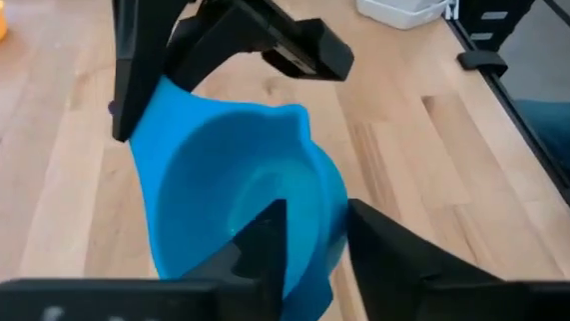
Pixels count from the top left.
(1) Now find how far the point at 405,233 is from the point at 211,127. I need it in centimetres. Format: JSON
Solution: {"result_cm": 7.6}
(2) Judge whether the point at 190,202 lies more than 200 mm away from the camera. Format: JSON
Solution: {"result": false}
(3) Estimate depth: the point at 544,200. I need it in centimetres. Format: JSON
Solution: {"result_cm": 29.3}
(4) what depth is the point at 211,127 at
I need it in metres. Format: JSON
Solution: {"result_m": 0.120}
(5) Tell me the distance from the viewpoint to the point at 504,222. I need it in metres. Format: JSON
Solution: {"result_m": 0.279}
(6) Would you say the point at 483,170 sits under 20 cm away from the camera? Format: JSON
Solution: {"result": false}
